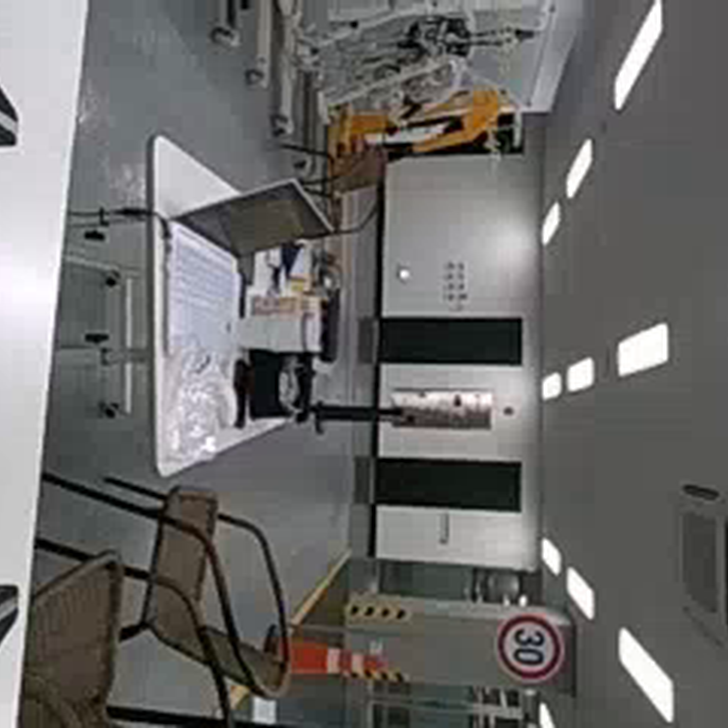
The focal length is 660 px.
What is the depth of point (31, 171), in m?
0.606
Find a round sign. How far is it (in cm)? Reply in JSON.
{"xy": [532, 644], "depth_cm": 441.8}
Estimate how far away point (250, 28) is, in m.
3.783
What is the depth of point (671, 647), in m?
4.280
